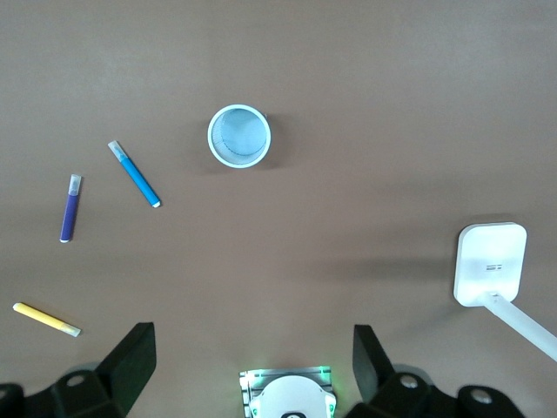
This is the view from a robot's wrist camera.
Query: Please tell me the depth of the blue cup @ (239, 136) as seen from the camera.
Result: 567 mm
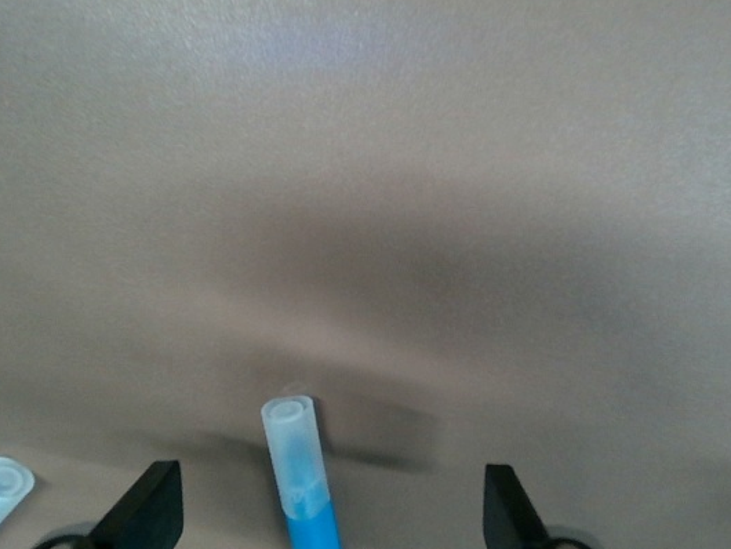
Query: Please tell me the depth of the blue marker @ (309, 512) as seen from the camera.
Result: 164 mm
